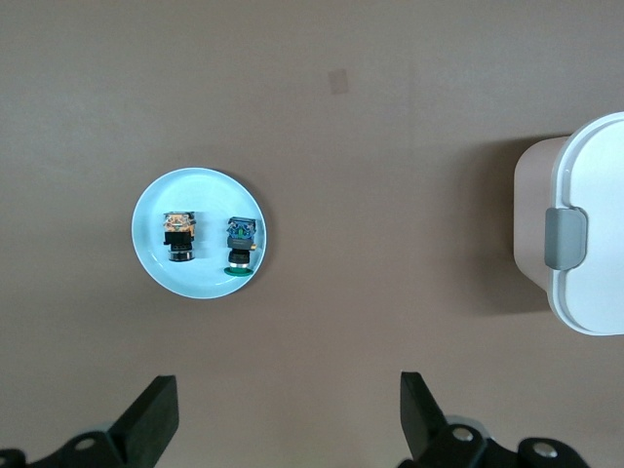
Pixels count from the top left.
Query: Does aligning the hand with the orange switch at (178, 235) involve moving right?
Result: no
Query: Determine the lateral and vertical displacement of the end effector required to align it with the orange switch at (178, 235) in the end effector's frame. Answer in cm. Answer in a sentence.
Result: In the gripper frame, pointing the fingers straight at the orange switch at (178, 235) calls for a shift of 17.2 centimetres left and 3.6 centimetres up.
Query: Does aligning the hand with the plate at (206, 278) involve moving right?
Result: no
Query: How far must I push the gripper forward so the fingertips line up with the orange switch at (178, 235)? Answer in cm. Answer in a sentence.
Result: Depth-wise, along the approach, the orange switch at (178, 235) lies in front of the fingers by 34.3 centimetres.
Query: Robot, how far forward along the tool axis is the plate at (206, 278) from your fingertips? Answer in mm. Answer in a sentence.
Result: The remaining forward travel before the fingers are even with the plate at (206, 278) is 381 millimetres.
